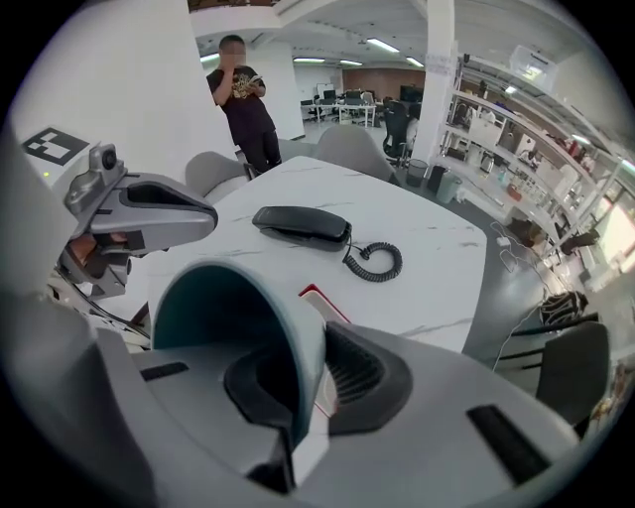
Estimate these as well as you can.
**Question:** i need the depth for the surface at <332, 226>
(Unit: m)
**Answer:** around 0.239 meters

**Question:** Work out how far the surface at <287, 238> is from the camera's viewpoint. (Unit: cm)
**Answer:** around 29.5 centimeters

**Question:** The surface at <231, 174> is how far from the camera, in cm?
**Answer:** around 94.9 centimeters

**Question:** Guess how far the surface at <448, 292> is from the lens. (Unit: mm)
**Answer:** around 208 millimeters

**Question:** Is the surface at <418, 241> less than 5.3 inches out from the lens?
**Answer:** no

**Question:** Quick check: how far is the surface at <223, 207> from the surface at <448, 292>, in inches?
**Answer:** around 23.3 inches

